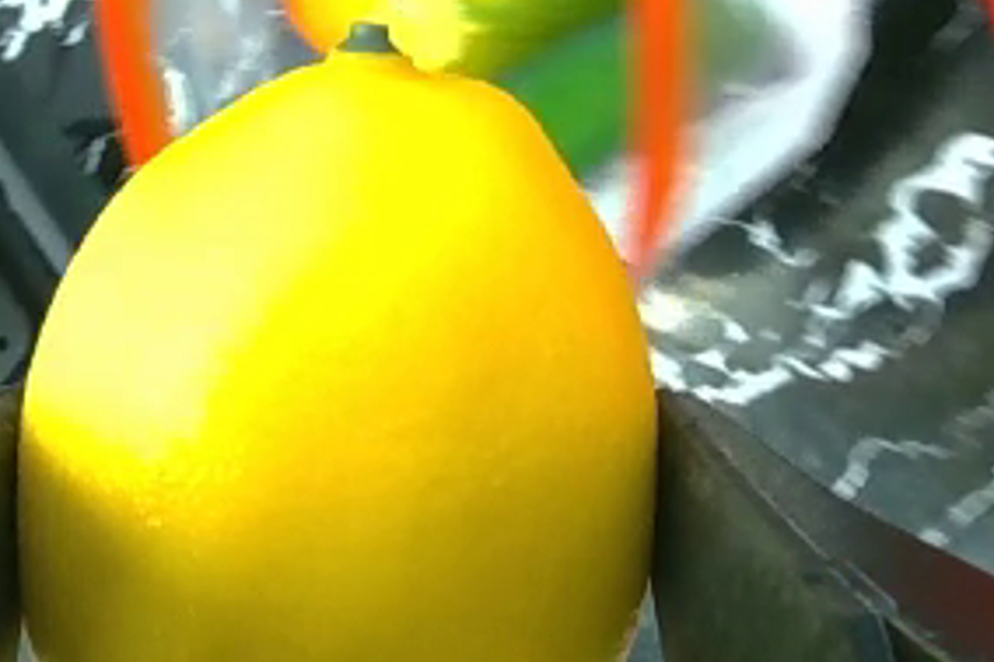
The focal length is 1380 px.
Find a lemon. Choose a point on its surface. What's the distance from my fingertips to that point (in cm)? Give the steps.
Where the fingertips would meet: pixel (344, 415), depth ~ 14.9 cm
Lemon: pixel (341, 415), depth ~ 11.2 cm
Ahead = object depth - fingertip depth = 11.2 - 14.9 = -3.7 cm
Right of the fingertips ~ 0.0 cm
Down from the fingertips ~ -0.5 cm
Straight-line distance = sqrt(ahead**2 + right**2 + down**2) = sqrt((-3.7)**2 + 0.0**2 + (-0.5)**2) = 3.7 cm
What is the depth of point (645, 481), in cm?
12.9
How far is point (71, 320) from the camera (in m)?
0.124
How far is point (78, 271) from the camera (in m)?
0.127
